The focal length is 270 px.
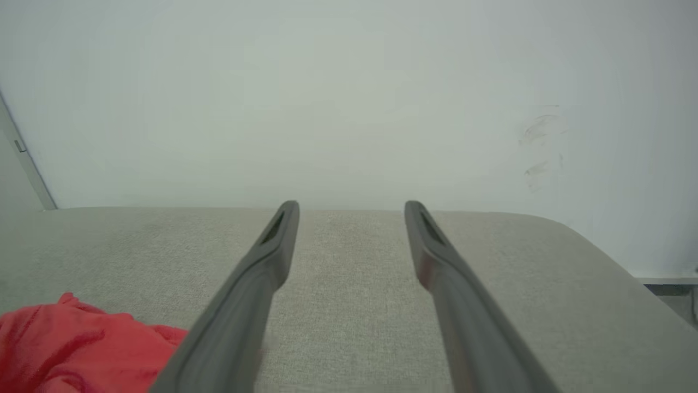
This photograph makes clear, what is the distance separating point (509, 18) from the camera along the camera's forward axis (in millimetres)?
502

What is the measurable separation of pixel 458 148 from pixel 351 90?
10.82 inches

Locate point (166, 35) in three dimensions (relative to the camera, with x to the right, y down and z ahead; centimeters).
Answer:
(-41.7, -35.8, 59.9)

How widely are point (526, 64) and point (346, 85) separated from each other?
1.207 feet

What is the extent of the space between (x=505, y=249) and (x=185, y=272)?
42.3 centimetres

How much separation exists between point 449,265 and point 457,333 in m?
0.018

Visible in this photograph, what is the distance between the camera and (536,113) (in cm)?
55.9

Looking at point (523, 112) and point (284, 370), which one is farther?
point (523, 112)

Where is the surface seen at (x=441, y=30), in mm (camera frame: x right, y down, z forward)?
(187, -320, 525)

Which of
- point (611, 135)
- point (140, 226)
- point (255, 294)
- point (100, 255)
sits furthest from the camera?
point (611, 135)

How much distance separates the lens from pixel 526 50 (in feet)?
1.701

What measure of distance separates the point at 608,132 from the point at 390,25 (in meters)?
0.520

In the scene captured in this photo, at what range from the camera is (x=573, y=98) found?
0.538m

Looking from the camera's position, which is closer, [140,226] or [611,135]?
[140,226]

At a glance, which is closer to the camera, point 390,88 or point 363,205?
point 390,88

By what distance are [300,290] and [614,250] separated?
0.819 m

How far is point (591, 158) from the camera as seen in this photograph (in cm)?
57.8

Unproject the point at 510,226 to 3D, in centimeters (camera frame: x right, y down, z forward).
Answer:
(26.6, 5.7, 43.2)

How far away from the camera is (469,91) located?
56.1 cm

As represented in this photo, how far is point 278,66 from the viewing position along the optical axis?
59.3 cm

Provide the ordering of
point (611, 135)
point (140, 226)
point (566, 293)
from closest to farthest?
point (566, 293) → point (140, 226) → point (611, 135)

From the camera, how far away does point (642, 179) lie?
0.579 metres

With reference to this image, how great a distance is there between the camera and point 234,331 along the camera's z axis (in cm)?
6.2
